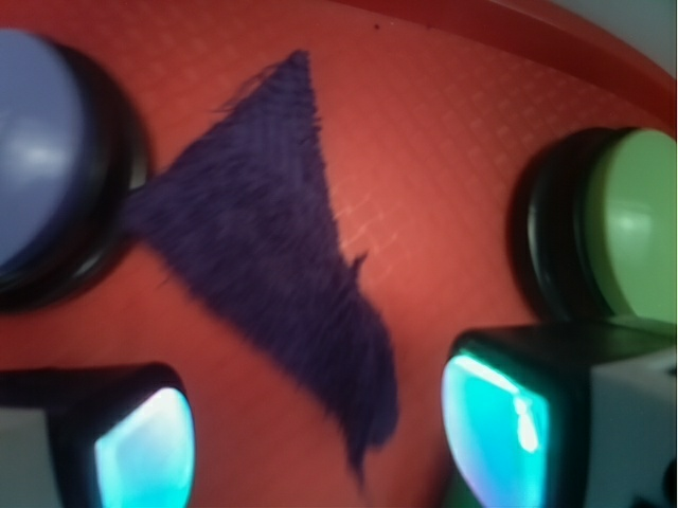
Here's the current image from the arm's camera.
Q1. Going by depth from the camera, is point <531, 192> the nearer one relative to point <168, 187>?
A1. No.

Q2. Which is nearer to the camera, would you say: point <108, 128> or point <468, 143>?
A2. Point <108, 128>.

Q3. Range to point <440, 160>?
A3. About 128 mm.

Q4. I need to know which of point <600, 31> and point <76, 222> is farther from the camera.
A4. Point <600, 31>.

